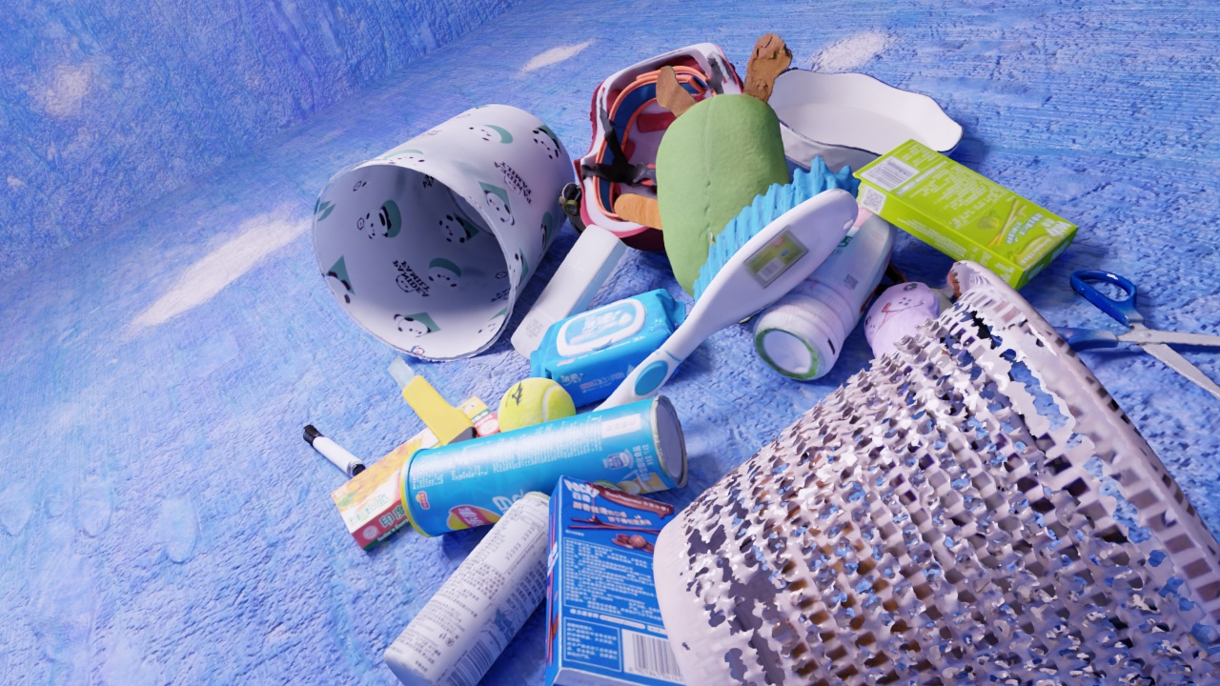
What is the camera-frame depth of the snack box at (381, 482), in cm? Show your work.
Edges: (345, 523), (496, 419)
Real size across the view ≈ 16.0 cm
Size in pixels = √((496 - 345)² + (523 - 419)²) = 183 px
Focal length ≈ 870 px
Distance = focal length · real size / size in pixels = 870 · 16.0 / 183 = 76.1 cm
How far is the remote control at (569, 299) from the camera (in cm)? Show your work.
Edges: (611, 233), (524, 358)
Real size across the view ≈ 15.1 cm
Size in pixels = √((611 - 524)² + (358 - 233)²) = 152 px
Distance = focal length · real size / size in pixels = 870 · 15.1 / 152 = 86.4 cm
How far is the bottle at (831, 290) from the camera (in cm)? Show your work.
Edges: (894, 228), (766, 363)
Real size across the view ≈ 15.2 cm
Size in pixels = √((894 - 766)² + (363 - 228)²) = 186 px
Distance = focal length · real size / size in pixels = 870 · 15.2 / 186 = 71.1 cm
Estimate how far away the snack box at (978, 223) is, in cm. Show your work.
Edges: (863, 166), (1048, 265)
Real size across the view ≈ 16.7 cm
Size in pixels = √((1048 - 863)² + (265 - 166)²) = 210 px
Distance = focal length · real size / size in pixels = 870 · 16.7 / 210 = 69.2 cm
